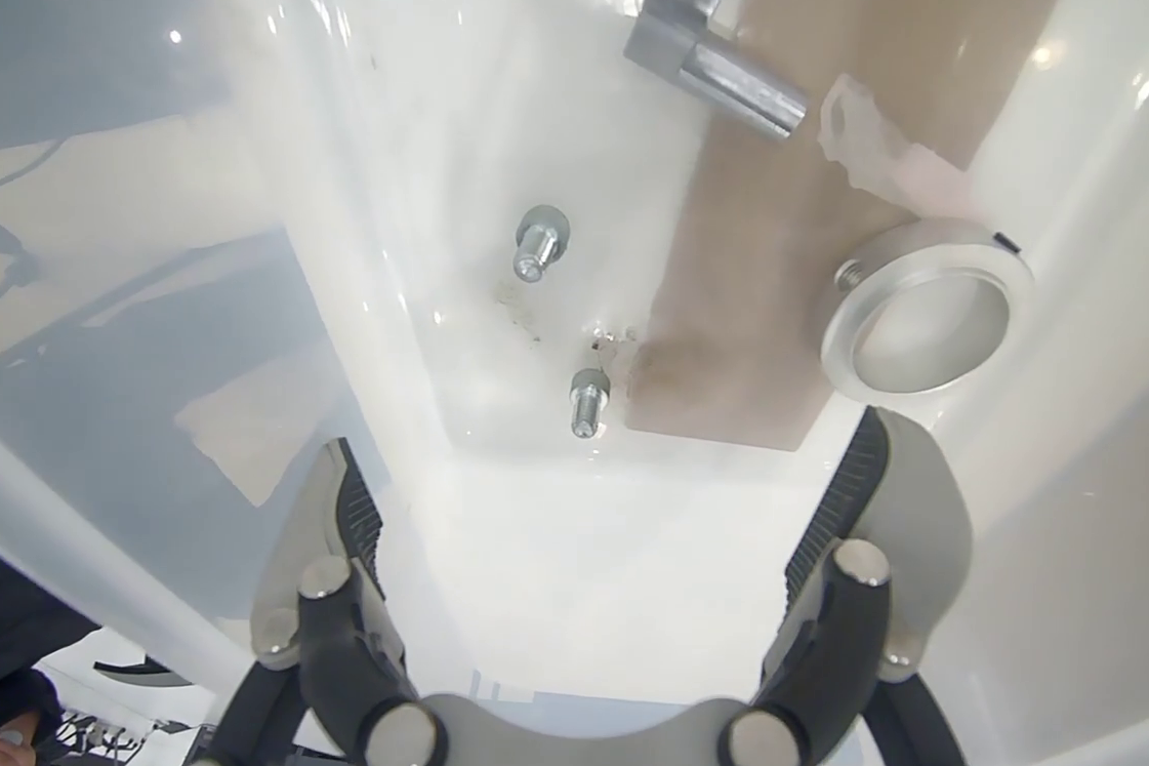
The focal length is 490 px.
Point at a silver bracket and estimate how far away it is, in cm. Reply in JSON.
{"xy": [671, 42], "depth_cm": 8.1}
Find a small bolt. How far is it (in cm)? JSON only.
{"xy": [589, 389], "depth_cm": 15.0}
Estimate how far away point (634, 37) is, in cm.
8.2
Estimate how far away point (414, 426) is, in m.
0.17
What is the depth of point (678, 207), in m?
0.12
